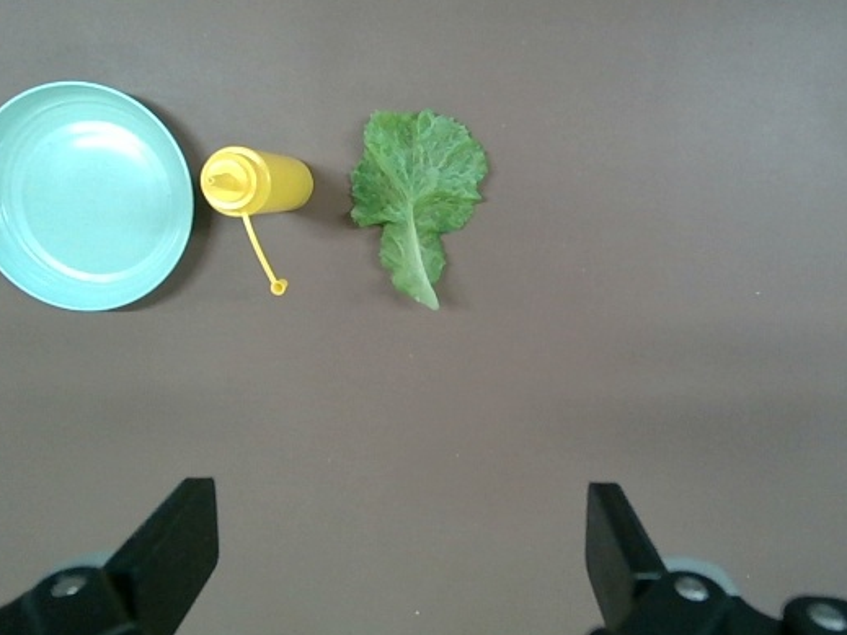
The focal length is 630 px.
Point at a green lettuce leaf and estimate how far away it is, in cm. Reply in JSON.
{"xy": [416, 193], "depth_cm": 54.4}
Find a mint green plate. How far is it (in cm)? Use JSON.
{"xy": [79, 196], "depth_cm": 56.5}
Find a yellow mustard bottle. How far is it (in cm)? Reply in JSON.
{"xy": [258, 183], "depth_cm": 42.4}
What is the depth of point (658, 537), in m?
0.605
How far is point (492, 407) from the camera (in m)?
0.590
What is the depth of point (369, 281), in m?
0.577
